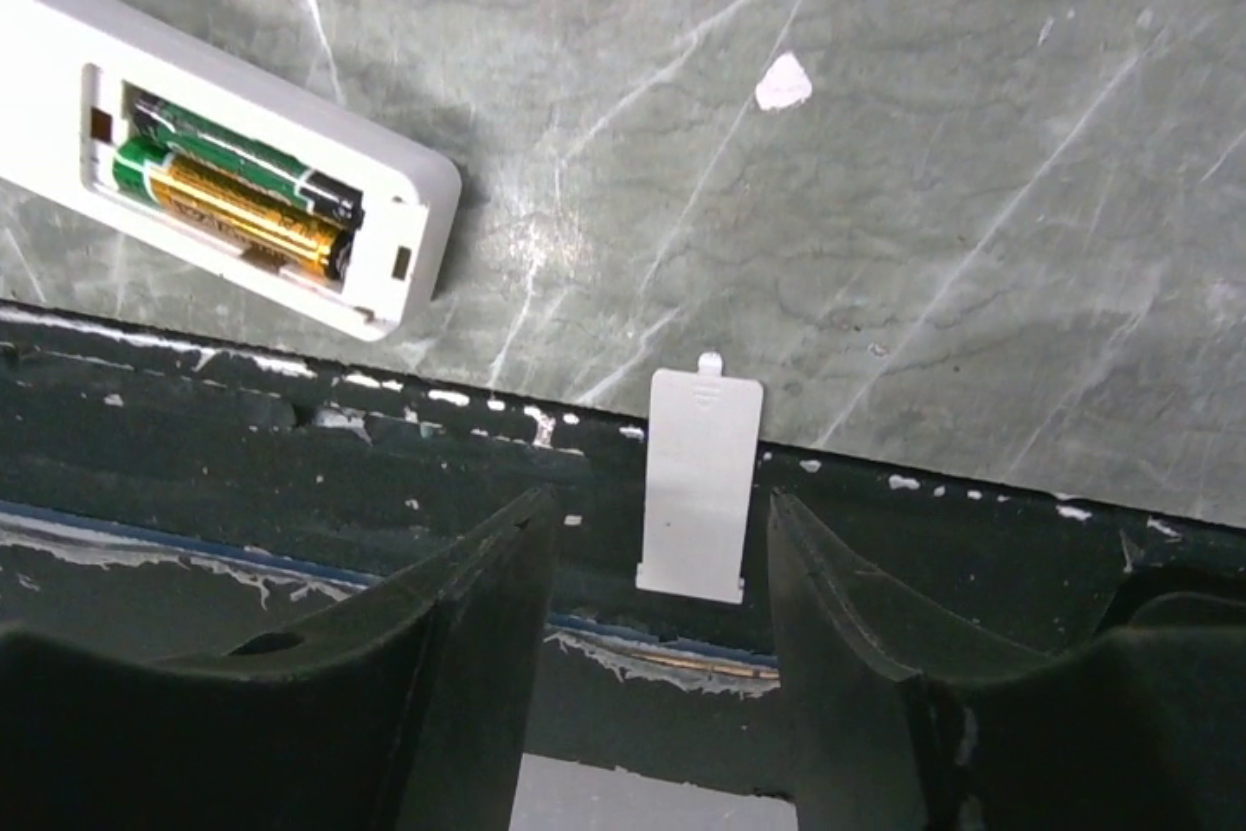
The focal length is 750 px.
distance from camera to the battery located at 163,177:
0.14 m.
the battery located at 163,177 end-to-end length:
0.04 m.
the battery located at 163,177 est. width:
0.01 m.
